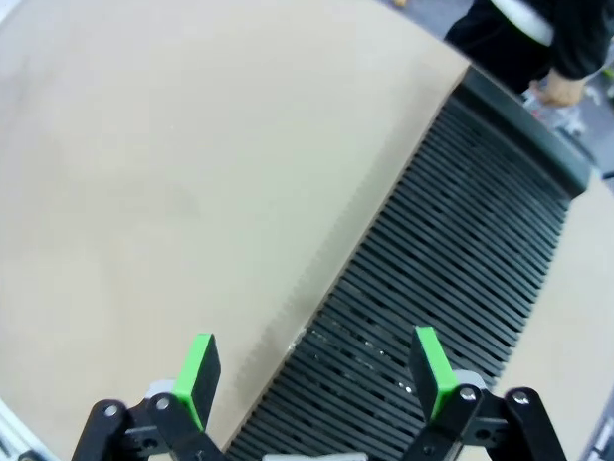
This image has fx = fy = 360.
Of the two, the rack at (448, 269) and the surface at (448, 417), the one nearest the camera is the surface at (448, 417).
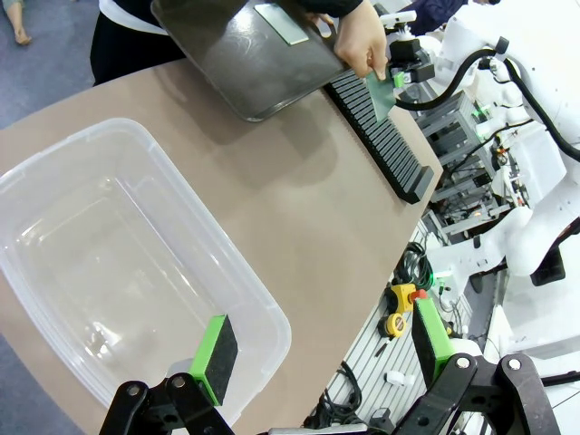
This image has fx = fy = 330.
Of the two, the surface at (422, 261) and the surface at (317, 201), the one nearest the camera is the surface at (317, 201).
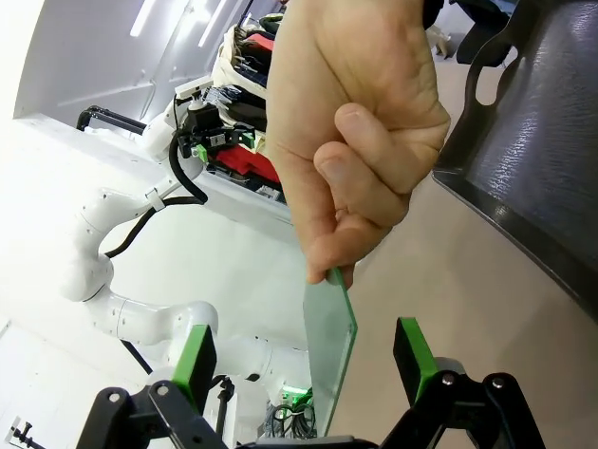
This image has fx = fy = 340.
Of the two, the surface at (235, 214) and the surface at (191, 31), the one nearest the camera is the surface at (235, 214).
